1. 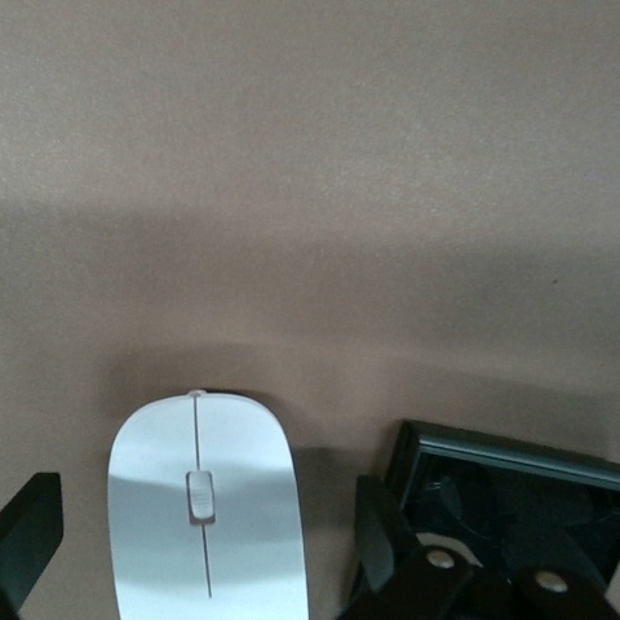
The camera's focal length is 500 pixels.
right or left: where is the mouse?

left

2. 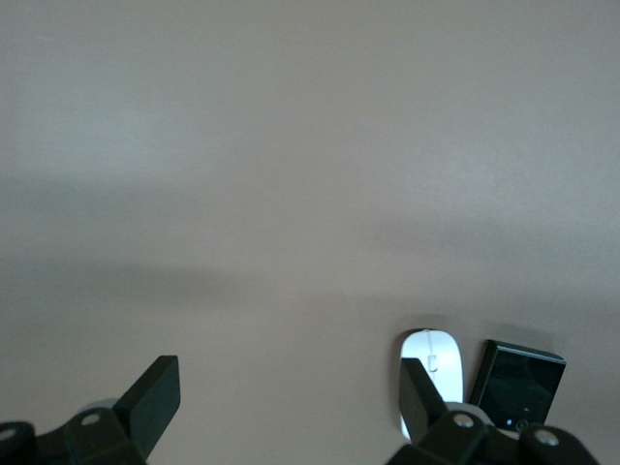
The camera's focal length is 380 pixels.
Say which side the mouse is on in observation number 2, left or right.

right

